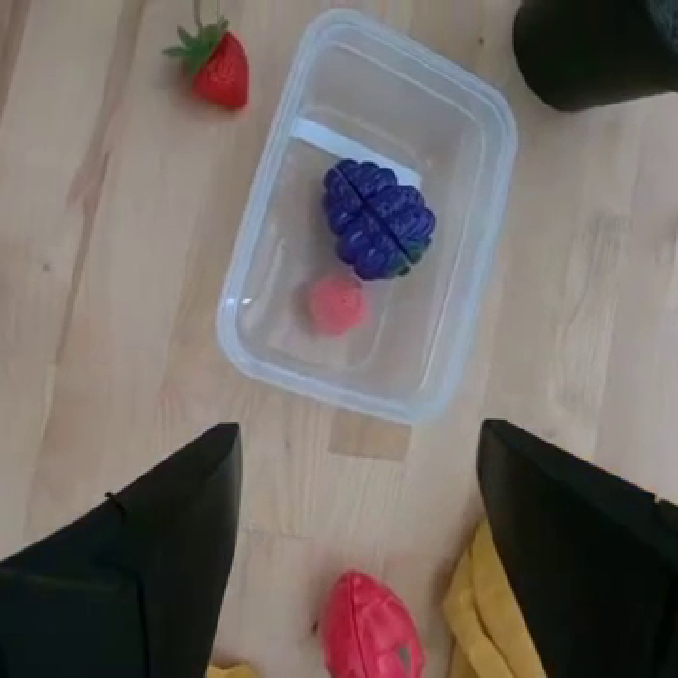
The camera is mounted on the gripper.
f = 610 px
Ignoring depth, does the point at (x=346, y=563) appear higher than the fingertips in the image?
No.
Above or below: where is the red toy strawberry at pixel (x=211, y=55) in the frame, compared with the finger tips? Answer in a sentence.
The red toy strawberry at pixel (x=211, y=55) appears above the finger tips in the frame.
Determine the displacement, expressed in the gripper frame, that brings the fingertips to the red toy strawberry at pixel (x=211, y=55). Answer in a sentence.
0.051 metres left, 0.081 metres up and 0.213 metres forward to get there.
